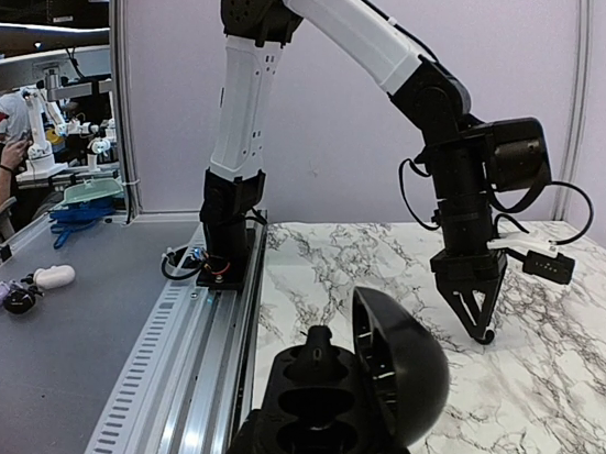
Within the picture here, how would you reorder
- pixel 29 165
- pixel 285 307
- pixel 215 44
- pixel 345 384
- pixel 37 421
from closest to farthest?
pixel 345 384, pixel 37 421, pixel 285 307, pixel 215 44, pixel 29 165

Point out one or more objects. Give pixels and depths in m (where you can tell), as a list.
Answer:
- open black charging case (333,412)
- metal rail (191,389): 0.343 m

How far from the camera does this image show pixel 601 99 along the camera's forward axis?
63.9cm

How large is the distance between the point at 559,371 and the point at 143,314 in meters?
0.51

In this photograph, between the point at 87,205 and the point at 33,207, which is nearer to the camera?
the point at 87,205

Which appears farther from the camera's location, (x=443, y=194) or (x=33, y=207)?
(x=33, y=207)

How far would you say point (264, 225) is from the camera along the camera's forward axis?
731 millimetres

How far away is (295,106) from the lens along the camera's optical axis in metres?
0.72

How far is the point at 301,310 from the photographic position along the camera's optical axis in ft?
1.55

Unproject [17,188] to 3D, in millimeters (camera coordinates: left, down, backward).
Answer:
(1180, -162, -1256)

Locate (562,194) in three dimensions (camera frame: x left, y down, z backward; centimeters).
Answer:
(-65.3, -8.6, -80.1)

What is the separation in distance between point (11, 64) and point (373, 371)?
3.217 ft

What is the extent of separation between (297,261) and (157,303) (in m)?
0.23

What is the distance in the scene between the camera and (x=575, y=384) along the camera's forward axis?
31.6 centimetres

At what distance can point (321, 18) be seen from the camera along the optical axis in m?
0.36

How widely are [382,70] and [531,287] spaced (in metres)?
0.40

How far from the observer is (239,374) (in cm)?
36.5

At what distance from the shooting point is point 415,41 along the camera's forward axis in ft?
1.19
